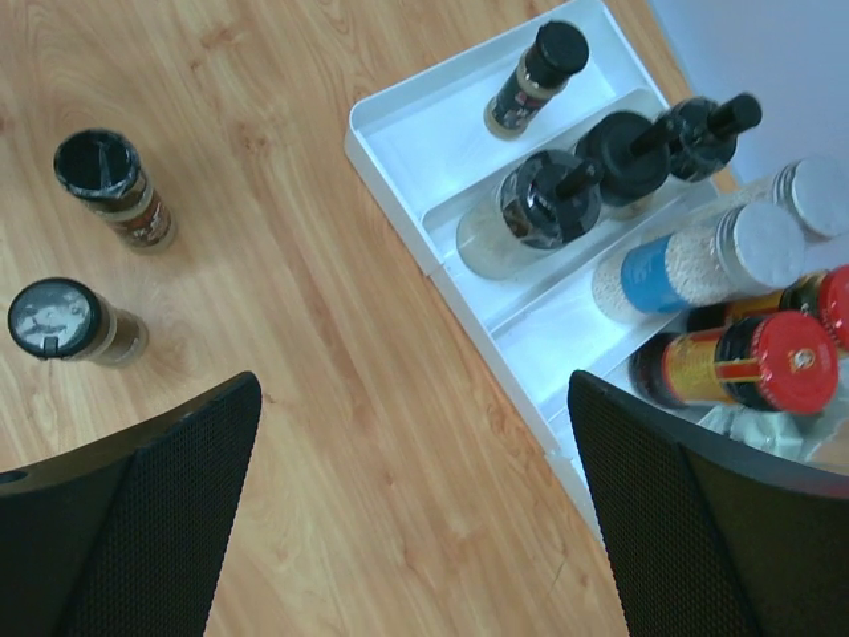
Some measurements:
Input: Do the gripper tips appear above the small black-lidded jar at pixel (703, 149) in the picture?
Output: No
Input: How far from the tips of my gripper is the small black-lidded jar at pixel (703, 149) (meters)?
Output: ~0.325 meters
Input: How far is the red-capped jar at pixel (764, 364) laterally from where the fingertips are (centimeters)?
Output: 21.7 centimeters right
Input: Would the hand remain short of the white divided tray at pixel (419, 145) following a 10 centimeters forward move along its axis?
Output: Yes
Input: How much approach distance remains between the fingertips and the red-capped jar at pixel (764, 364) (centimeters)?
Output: ~10.2 centimeters
